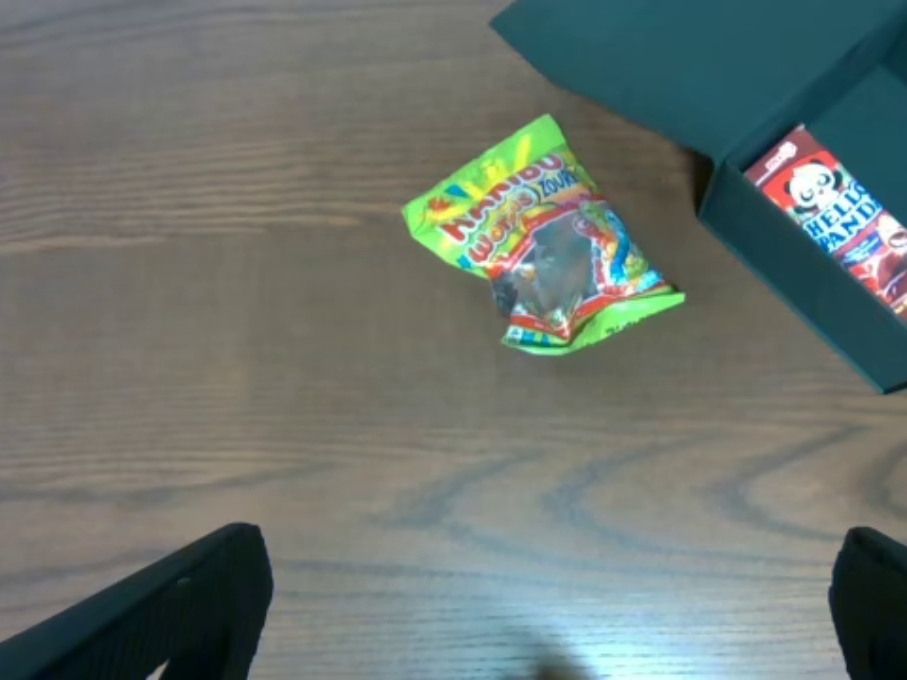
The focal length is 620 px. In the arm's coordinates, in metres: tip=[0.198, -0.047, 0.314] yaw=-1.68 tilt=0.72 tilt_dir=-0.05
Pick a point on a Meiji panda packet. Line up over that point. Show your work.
Meiji panda packet: pixel (904, 271)
Going straight down, the gripper lands at: (563, 515)
Offset right in the picture ~ 0.214 m
Offset up in the picture ~ 0.151 m
Picture right, in the arm's axes = (cos(yaw), sin(yaw)) = (cos(-1.68), sin(-1.68)) = (-0.109, -0.994)
Picture up, in the arm's axes = (-sin(yaw), cos(yaw)) = (0.994, -0.109)
Move = offset right * picture right + offset up * picture up = 0.214 * (-0.109, -0.994) + 0.151 * (0.994, -0.109) = (0.127, -0.229) m
Goal = tip + move = (0.198, -0.047) + (0.127, -0.229) = (0.325, -0.276) m
Distance to move = sqrt(0.127**2 + (-0.229)**2) = 0.262 m
Lined up to begin with (within 0.02 m)? 0.262 >= 0.02, so no
